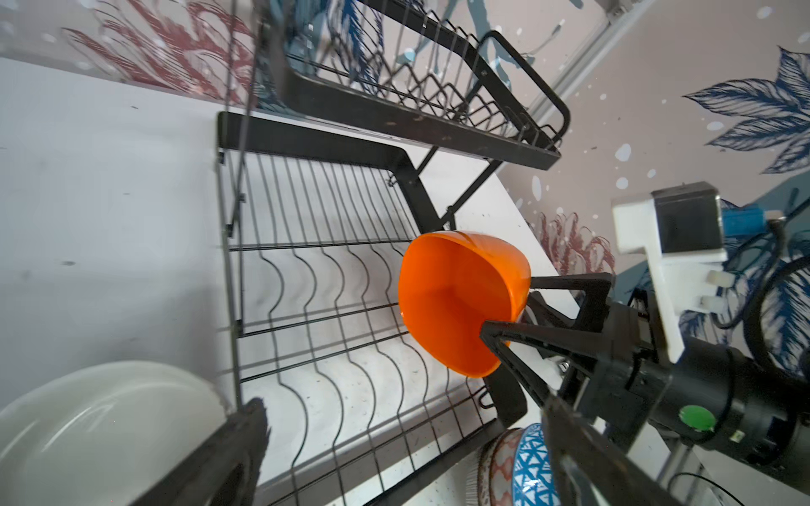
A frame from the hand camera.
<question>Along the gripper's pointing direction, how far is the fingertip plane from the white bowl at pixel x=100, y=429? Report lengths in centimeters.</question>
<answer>5.2 cm</answer>
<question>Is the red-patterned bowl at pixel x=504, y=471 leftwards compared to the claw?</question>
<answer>Nope</answer>
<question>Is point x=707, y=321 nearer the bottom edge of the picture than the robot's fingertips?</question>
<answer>Nope</answer>
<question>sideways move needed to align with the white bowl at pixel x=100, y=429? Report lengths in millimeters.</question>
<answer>Left by 188 mm</answer>
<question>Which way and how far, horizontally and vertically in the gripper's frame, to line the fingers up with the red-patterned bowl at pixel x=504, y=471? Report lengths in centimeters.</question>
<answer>Right by 9.0 cm and down by 18.8 cm</answer>
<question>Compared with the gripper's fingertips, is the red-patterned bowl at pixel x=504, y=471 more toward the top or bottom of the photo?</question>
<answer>Bottom</answer>
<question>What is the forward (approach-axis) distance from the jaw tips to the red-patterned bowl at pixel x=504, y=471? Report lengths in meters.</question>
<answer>0.078 m</answer>
